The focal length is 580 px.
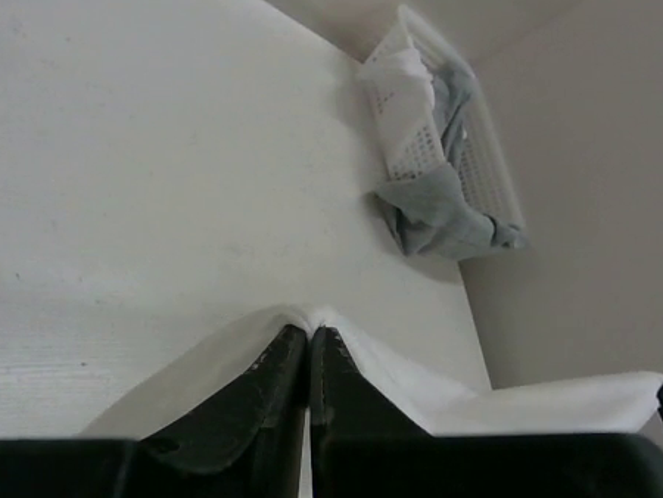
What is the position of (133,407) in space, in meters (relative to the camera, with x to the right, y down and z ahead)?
(-0.140, 0.112, 0.399)

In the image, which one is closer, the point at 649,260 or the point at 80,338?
the point at 80,338

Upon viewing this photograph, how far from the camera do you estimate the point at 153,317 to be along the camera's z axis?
1.479ft

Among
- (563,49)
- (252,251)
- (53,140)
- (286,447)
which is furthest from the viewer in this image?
(563,49)

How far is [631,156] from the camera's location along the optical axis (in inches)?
32.85

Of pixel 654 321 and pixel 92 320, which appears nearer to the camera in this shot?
pixel 92 320

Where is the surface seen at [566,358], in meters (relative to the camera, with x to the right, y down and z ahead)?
(0.350, 0.164, 0.849)

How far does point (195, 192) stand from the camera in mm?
536

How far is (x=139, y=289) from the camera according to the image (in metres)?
0.451

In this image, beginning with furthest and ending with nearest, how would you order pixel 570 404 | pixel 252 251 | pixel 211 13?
pixel 211 13 → pixel 252 251 → pixel 570 404

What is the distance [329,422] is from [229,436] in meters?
0.015

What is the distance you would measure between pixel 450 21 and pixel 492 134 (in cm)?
19.7

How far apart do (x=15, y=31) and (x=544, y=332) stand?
30.46 inches

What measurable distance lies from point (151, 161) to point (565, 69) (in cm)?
70.0

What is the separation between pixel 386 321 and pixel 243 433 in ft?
2.088

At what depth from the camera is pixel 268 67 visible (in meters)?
0.706

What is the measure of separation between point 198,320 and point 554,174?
0.651 m

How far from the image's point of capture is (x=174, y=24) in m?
0.600

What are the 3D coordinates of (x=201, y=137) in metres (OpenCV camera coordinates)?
(-0.128, -0.109, 0.568)

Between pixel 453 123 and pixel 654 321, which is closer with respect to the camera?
pixel 654 321

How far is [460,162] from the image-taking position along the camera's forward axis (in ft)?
3.240

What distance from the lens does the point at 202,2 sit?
0.651m

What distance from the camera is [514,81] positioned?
0.976m
